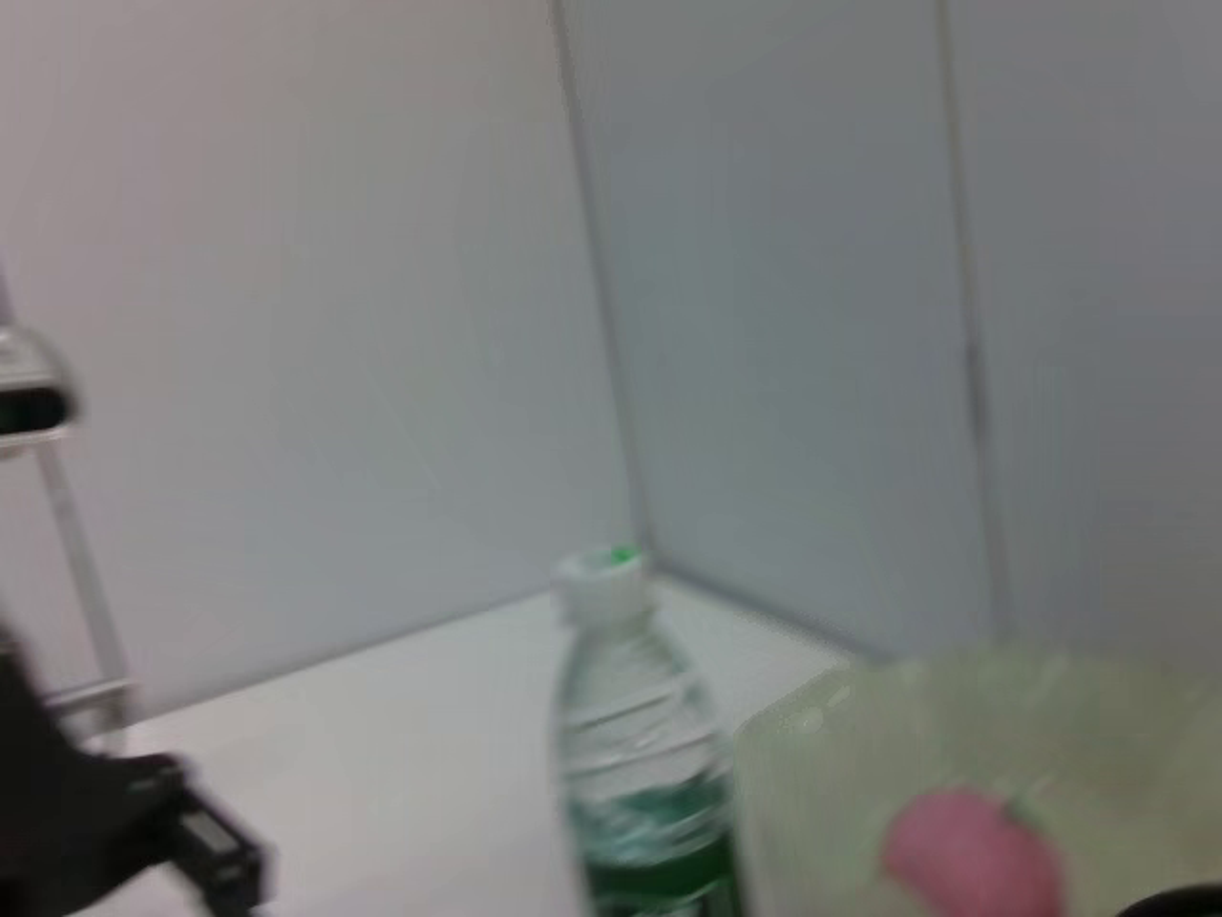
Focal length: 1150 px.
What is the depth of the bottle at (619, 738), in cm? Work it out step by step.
Physical span ≈ 5.7 cm
Edge pixels: (554, 746), (723, 727)
Span in the image = √((723 - 554)² + (746 - 727)²) = 170 px
Distance = focal length × physical span / span in the image = 1150 × 5.7 / 170 = 38.6 cm
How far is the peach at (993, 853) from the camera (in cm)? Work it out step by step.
Physical span ≈ 5.9 cm
Edge pixels: (883, 853), (1056, 853)
Span in the image = 1056 - 883 = 173 px
Distance = focal length × physical span / span in the image = 1150 × 5.9 / 173 = 39.2 cm
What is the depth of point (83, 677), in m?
0.773
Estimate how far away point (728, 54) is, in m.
0.666
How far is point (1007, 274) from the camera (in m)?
0.526
